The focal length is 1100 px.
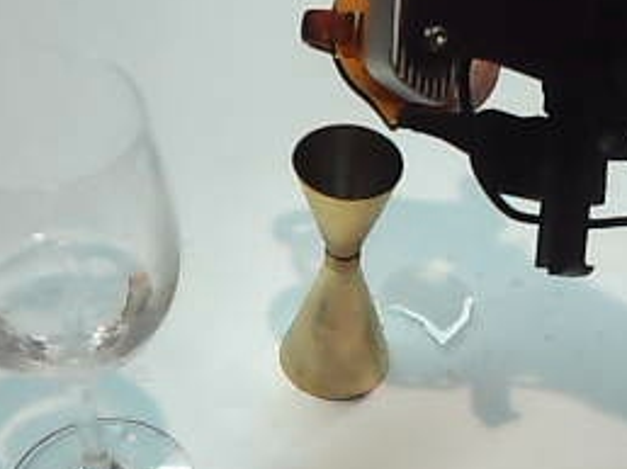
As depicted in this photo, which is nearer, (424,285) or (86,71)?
(86,71)

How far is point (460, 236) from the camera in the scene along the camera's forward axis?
58.6 cm

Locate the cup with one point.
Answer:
(363, 30)

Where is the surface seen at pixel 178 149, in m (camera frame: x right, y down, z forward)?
(-0.071, -0.045, 0.621)

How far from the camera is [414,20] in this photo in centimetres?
32.9

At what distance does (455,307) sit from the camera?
0.551m

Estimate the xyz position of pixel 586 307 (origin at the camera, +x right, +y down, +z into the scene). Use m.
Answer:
(0.140, 0.037, 0.555)

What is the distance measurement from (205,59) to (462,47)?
0.359 m

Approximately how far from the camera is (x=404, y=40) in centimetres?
32.9

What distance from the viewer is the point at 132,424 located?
492 millimetres

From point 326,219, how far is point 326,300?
0.053 metres

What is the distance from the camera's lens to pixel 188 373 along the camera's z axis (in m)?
0.515

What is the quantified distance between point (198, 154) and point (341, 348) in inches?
6.78

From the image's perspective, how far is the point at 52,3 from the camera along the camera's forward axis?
70.3 cm

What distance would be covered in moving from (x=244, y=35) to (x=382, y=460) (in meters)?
0.311

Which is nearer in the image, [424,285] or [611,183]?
[424,285]

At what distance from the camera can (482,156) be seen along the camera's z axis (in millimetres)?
401

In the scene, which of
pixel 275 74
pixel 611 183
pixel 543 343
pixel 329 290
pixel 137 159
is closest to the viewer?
pixel 137 159
